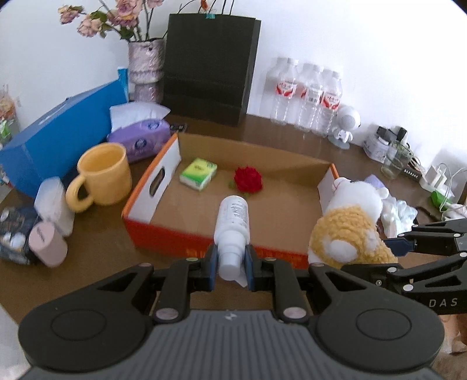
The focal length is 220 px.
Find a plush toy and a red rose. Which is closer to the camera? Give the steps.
Plush toy: pixel (344, 236), depth ≈ 14.9 cm
Red rose: pixel (247, 178), depth ≈ 40.4 cm
Depths: 14.9 < 40.4
Closer to the camera: plush toy
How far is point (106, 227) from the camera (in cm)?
32.4
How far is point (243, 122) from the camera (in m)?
0.656
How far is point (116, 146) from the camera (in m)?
0.362
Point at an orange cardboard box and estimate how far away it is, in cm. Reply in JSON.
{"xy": [171, 218], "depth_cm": 35.6}
